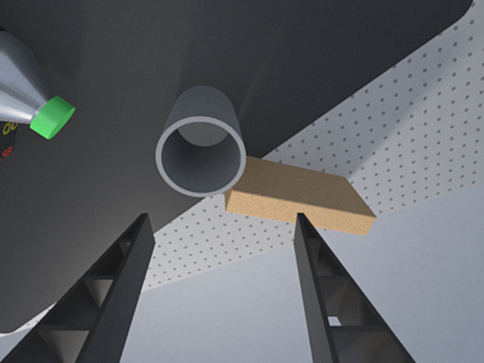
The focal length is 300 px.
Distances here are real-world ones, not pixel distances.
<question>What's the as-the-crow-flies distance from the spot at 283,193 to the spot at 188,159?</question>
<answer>roughly 8.0 centimetres</answer>
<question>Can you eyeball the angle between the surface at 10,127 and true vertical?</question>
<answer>roughly 0 deg</answer>
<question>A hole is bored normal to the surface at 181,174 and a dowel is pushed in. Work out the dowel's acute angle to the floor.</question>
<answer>roughly 0 deg</answer>
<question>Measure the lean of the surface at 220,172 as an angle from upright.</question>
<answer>roughly 0 deg</answer>
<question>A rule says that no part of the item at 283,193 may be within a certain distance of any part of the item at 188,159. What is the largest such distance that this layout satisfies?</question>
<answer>roughly 1.1 centimetres</answer>
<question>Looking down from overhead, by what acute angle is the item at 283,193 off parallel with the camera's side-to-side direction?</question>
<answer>roughly 16 deg</answer>
